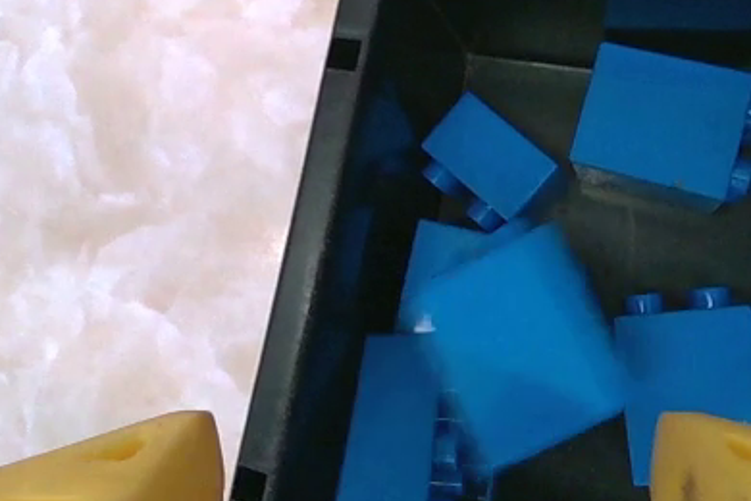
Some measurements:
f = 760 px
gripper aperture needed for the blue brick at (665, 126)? 3.9 centimeters
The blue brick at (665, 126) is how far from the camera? 18.4 centimeters
